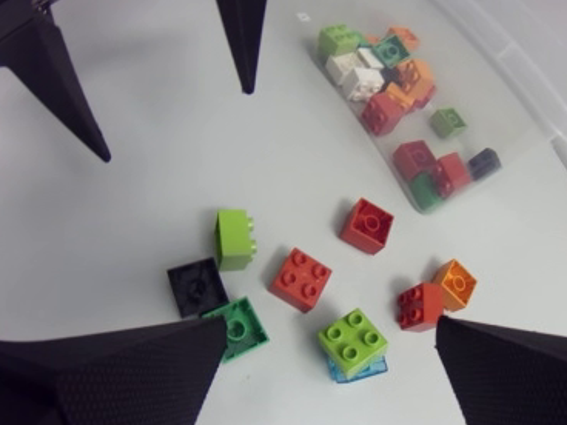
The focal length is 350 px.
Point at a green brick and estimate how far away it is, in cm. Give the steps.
Position in the image: (352, 339)
Edge pixels: (331, 357), (374, 326)
Size in pixels = √((374 − 331)² + (357 − 326)²) = 53 px
True size ≈ 3.2 cm
Depth = focal length × true size ÷ size in pixels = 350 × 3.2 ÷ 53 = 21.1 cm
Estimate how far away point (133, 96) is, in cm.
25.9
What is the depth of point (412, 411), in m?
0.242
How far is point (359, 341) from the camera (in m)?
0.207
